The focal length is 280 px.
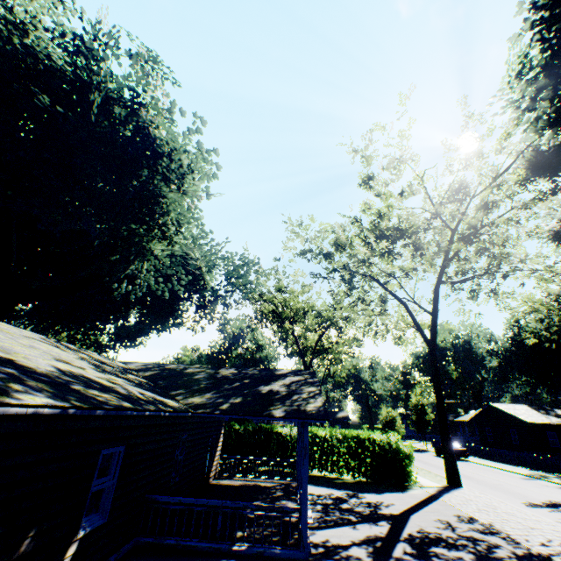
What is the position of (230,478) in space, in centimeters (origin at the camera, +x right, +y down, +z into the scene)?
(-295, 1179, 1673)

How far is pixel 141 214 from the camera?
15859 mm

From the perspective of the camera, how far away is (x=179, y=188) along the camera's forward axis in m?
16.4

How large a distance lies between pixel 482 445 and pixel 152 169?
2136 inches

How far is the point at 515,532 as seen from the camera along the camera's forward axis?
10.8 meters

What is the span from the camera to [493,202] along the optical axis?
21141 mm

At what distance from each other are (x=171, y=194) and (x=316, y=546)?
17.4m

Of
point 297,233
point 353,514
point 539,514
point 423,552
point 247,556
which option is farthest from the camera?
point 297,233

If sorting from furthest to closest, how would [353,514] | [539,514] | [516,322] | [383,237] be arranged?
[516,322]
[383,237]
[539,514]
[353,514]

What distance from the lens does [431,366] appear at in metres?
21.4

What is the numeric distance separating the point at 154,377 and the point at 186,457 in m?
3.64

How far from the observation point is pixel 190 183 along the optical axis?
16.5m

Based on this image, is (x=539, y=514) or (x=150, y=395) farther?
(x=539, y=514)

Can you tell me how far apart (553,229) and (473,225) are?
6104 mm

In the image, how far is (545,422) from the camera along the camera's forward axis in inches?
1282

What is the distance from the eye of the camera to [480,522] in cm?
1177

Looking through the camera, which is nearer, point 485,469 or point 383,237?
point 383,237

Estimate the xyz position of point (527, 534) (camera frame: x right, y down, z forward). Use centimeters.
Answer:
(939, 965, 1067)

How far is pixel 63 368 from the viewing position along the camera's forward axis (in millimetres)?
6312

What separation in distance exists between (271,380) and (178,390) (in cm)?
398

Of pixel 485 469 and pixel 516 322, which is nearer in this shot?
pixel 485 469

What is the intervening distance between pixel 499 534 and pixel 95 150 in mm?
23703

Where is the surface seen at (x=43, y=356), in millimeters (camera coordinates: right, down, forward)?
(-5653, 1808, 6688)
